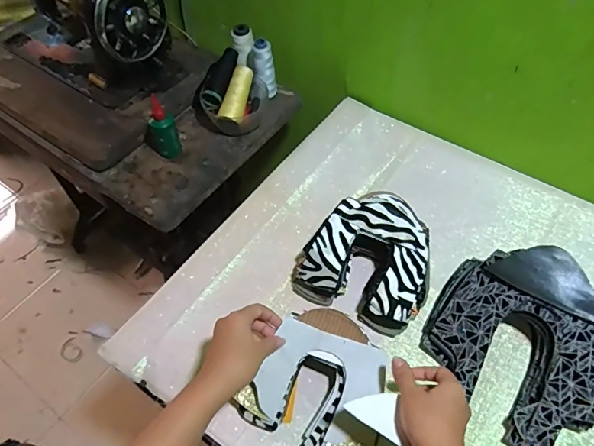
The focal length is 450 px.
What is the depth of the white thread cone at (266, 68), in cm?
83.5
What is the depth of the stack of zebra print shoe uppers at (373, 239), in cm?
62.1
